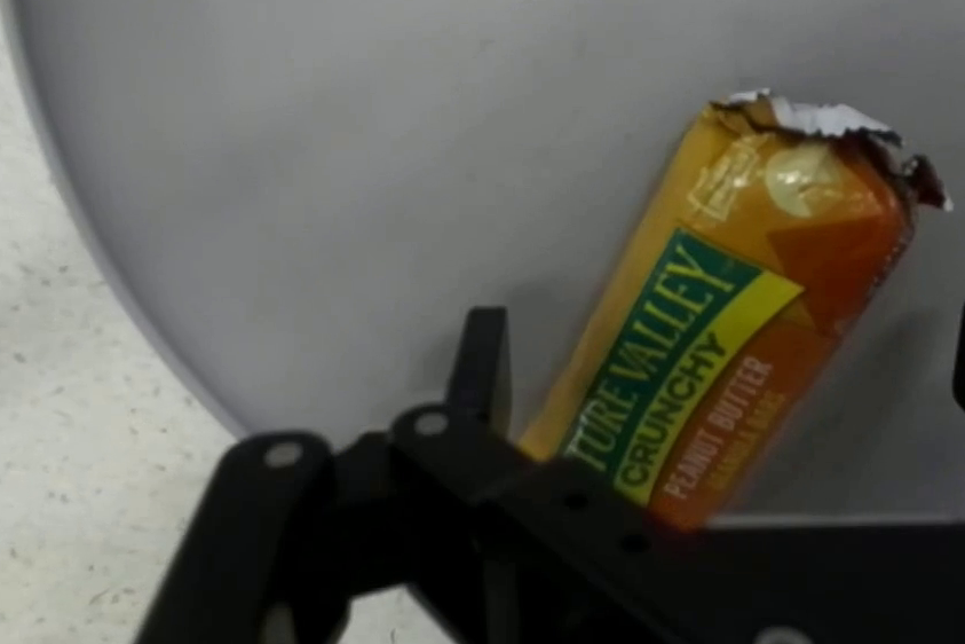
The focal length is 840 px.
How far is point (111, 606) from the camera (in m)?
0.220
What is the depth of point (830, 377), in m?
0.179
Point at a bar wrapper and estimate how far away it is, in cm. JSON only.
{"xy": [775, 232], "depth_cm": 14.0}
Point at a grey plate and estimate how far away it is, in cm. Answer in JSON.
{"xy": [378, 46], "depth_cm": 15.9}
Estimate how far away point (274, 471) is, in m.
0.103
